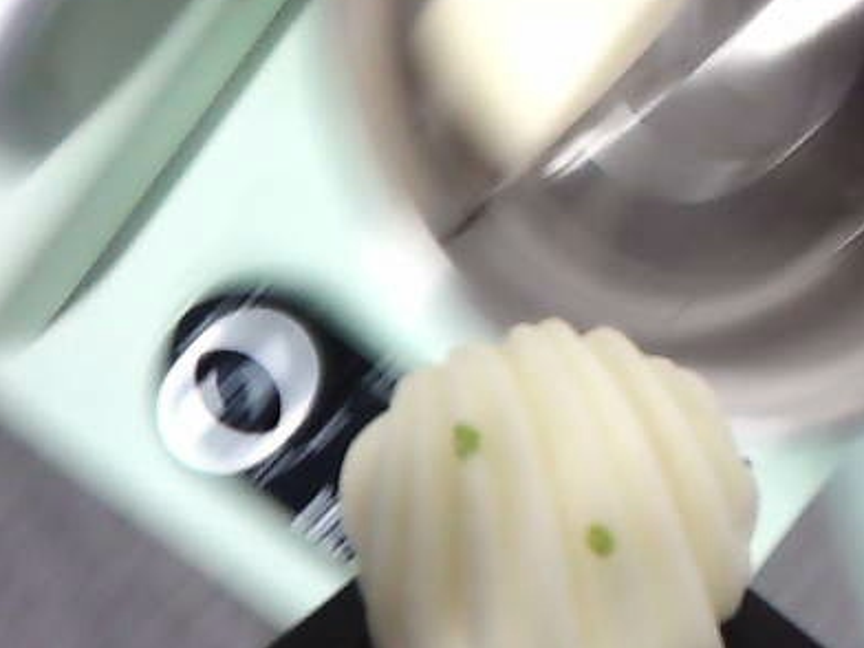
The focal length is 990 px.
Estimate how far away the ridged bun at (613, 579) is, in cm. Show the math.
Actual span ~ 4.0 cm
Edge pixels: (371, 631), (750, 550)
Span in pixels = sqrt((750 - 371)**2 + (631 - 550)**2) = 388 px
Depth = focal length * actual span / span in pixels = 990 * 4.0 / 388 = 10.2 cm
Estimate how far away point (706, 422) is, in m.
0.105
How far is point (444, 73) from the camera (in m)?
0.188
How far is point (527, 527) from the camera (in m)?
0.095
